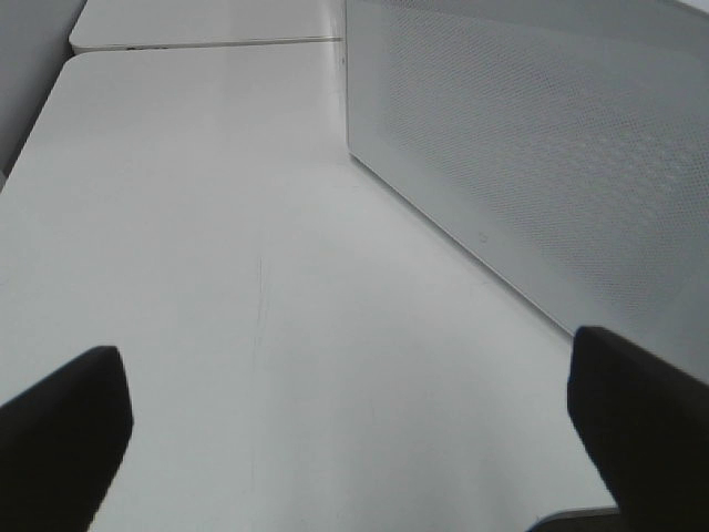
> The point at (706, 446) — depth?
8.0 cm
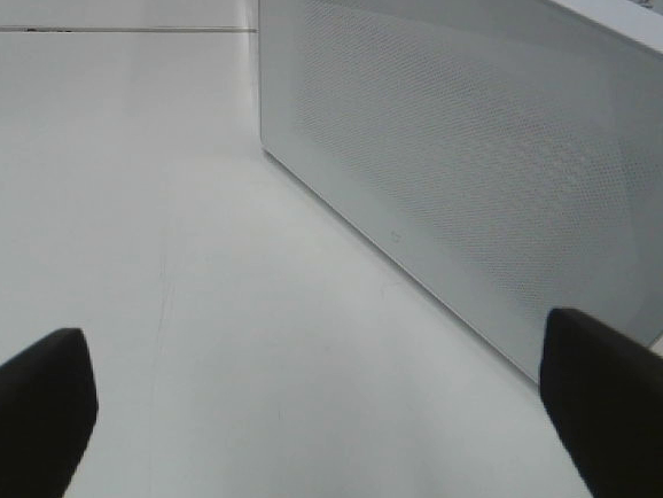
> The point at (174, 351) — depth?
41.0 cm
